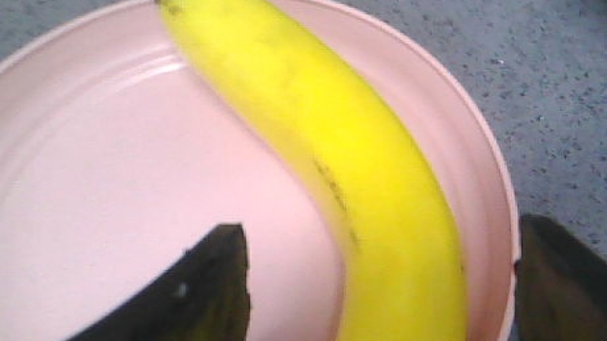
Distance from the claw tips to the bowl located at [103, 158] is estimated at 6 in.
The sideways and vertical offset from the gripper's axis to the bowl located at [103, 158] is 4 in to the left and 1 in down.
